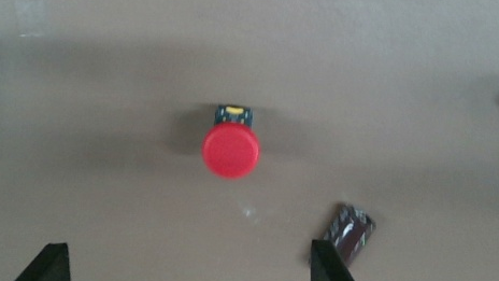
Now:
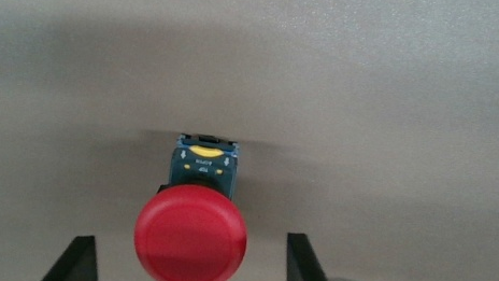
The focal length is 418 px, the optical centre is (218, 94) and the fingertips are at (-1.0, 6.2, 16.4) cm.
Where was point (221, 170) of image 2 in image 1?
[243, 120]
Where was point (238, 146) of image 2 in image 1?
[253, 109]
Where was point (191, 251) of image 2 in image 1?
[231, 156]
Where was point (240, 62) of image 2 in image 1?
[252, 60]
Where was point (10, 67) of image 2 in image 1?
[113, 69]
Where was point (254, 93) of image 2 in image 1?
[261, 78]
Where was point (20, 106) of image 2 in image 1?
[121, 92]
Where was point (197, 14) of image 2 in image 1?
[225, 33]
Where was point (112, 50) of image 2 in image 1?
[176, 56]
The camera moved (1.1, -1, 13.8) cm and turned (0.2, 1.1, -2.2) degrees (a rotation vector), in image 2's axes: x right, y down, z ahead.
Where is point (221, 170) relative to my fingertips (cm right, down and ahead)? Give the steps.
Match in image 1: (243, 120)
Lens distortion: small
Corrected for the turn = (243, 120) rotated by (-0.2, -1.1, 2.2) degrees = (234, 122)
Disparity in y = 122 - 170 = -48 px
Pixels from centre = 122 - 94 = 28 px
Depth = (focal length * move down - pixels from centre * move ahead) / disparity = (418 * (-1) - 28 * 13.8) / (-48) = (-418 - 386.4) / (-48) = -804.4 / (-48) = 16.8 cm
Right of the camera = (x - centre x) * depth / focal length = (221 - 218) * 16.8 / 418 = 0.1 cm
Down from the camera = (y - centre y) * depth / focal length = (170 - 94) * 16.8 / 418 = 3.1 cm
Offset = (right, down, depth) - fingertips = (0.1, 3.1, 16.8) - (-1.0, 6.2, 16.4) = (1.1, -3.1, 0.4) cm
Would closing now pinch that exact spot? no
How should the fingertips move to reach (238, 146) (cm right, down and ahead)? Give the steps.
Match in image 1: (253, 109)
Lens distortion: small
Corrected for the turn = (253, 109) rotated by (-0.2, -1.1, 2.2) degrees = (244, 112)
Disparity in y = 112 - 146 = -34 px
Pixels from centre = 112 - 94 = 18 px
Depth = (focal length * move down - pixels from centre * move ahead) / disparity = (418 * (-1) - 18 * 13.8) / (-34) = (-418 - 248.4) / (-34) = -666.4 / (-34) = 19.6 cm
Right of the camera = (x - centre x) * depth / focal length = (238 - 218) * 19.6 / 418 = 0.9 cm
Down from the camera = (y - centre y) * depth / focal length = (146 - 94) * 19.6 / 418 = 2.4 cm
Offset = (right, down, depth) - fingertips = (0.9, 2.4, 19.6) - (-1.0, 6.2, 16.4) = (1.9, -3.8, 3.2) cm
Would closing now pinch that exact spot? no
